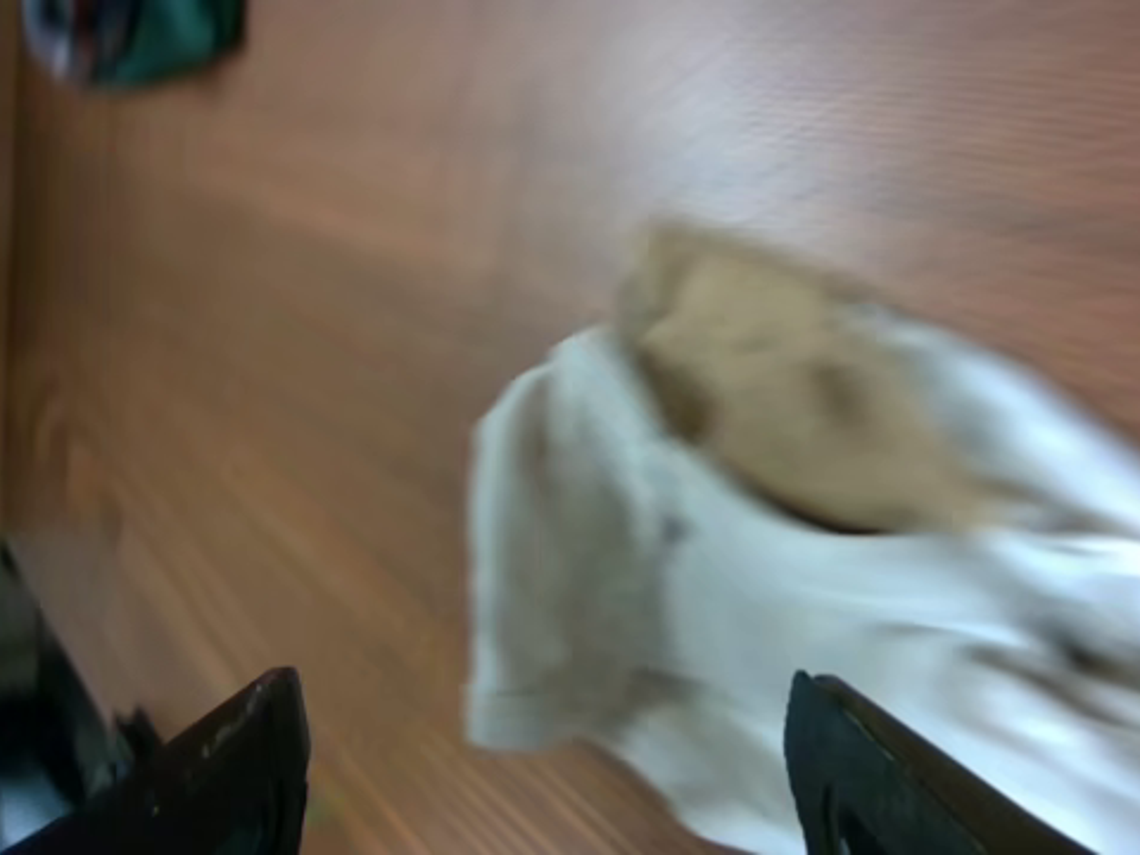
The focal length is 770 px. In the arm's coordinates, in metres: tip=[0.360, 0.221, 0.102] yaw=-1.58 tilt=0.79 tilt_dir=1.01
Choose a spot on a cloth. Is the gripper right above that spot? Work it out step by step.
Cloth: at (1091, 640)
Where the gripper would land: (887, 553)
Error right in the image: about 0.041 m
Error up in the image: about -0.014 m
Image right, in the arm's axes = (cos(yaw), sin(yaw)) = (cos(-1.58), sin(-1.58)) = (-0.009, -1.000)
Image up, in the arm's axes = (-sin(yaw), cos(yaw)) = (1.000, -0.009)
Move = error right * image right + error up * image up = 0.041 * (-0.009, -1.000) + (-0.014) * (1.000, -0.009) = (-0.014, -0.041) m
Target = tip + move = (0.360, 0.221) + (-0.014, -0.041) = (0.346, 0.180) m
Distance to move = sqrt((-0.014)^2 + (-0.041)^2) = 0.043 m
Lined up (within 0.02 m)? 0.043 >= 0.02, so no
